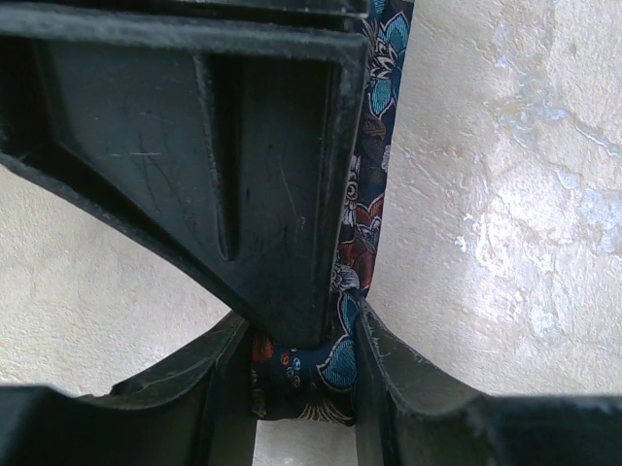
How far am I from the fabric near (301, 376), measured at the fingertips (meters)? 0.028 metres.
